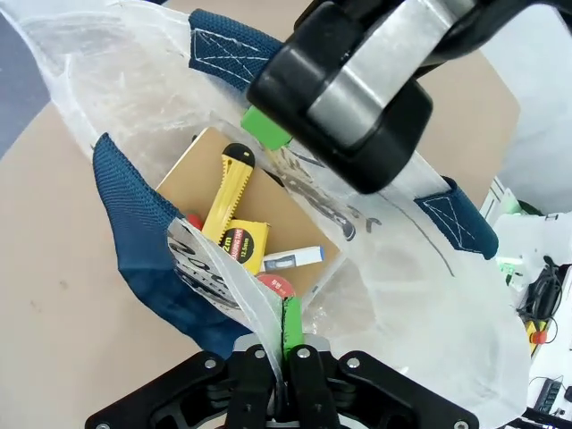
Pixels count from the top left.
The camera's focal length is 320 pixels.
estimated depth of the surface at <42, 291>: 31.5cm
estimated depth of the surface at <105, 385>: 32.8cm
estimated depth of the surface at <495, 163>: 56.2cm
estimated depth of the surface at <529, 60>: 55.2cm
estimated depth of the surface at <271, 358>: 10.5cm
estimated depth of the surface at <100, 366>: 32.9cm
